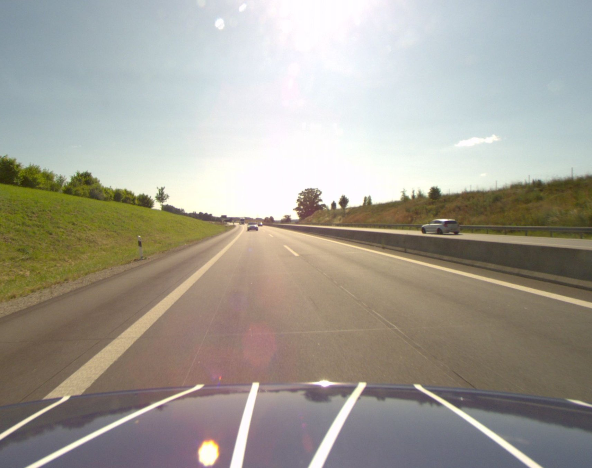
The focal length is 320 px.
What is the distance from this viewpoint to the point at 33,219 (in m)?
15.4

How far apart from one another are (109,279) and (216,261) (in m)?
4.83

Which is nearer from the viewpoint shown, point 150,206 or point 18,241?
point 18,241

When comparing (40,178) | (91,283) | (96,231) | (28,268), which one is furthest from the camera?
(40,178)

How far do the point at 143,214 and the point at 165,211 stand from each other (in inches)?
652

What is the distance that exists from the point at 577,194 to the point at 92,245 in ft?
130

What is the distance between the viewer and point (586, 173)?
112 feet

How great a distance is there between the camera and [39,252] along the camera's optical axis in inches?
497

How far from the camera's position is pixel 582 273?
23.3 ft

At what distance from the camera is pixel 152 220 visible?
35.0 metres

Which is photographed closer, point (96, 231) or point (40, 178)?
point (96, 231)

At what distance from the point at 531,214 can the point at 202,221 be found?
5834 centimetres

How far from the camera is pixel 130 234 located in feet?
78.9

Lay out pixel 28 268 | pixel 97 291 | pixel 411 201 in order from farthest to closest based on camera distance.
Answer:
pixel 411 201 > pixel 28 268 > pixel 97 291

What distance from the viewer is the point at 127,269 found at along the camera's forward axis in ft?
36.5

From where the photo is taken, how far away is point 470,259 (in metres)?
10.4

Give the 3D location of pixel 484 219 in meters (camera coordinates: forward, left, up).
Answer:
(38.06, -20.48, 1.67)

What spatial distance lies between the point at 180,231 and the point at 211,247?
2167 cm

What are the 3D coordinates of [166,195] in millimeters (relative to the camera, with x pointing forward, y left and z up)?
(60901, 26642, 7856)

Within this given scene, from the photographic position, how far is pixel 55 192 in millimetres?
28003

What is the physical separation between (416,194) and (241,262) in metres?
65.0

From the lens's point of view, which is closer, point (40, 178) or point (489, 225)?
point (40, 178)

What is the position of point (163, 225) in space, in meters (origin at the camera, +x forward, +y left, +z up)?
(36.51, 16.25, 1.02)
